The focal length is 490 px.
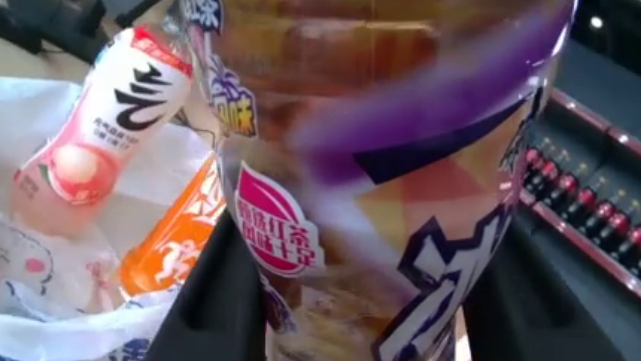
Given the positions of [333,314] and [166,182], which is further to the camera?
[166,182]

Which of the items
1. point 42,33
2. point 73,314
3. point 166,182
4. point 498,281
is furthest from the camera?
point 42,33

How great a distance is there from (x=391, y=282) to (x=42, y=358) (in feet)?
0.862

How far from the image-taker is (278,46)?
2.26 inches

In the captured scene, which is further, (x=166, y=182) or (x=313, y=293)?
(x=166, y=182)

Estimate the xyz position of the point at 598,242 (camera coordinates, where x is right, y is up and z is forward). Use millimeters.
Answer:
(1043, -233, 1802)

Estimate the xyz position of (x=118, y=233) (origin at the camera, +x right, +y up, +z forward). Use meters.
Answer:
(-0.185, -0.049, 0.445)

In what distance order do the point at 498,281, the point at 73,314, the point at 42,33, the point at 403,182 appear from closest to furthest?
the point at 403,182 < the point at 498,281 < the point at 73,314 < the point at 42,33

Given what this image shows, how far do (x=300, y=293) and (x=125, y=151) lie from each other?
13.32 inches

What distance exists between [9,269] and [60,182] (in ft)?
0.240

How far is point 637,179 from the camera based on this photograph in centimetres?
179.7

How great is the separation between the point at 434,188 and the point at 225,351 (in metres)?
0.039

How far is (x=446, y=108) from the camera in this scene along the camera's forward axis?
60 mm

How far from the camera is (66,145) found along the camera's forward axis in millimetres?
369

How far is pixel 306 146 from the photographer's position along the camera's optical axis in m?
0.064

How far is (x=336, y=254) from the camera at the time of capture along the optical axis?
74 millimetres

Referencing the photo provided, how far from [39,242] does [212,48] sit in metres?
0.374

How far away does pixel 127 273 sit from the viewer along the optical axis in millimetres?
381

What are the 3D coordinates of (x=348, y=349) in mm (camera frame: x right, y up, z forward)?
(5, -31, 87)

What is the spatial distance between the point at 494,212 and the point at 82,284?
0.366 meters

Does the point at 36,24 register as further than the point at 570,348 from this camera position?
Yes

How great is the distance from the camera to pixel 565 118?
2.006 m

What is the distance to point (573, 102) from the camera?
6.532 feet
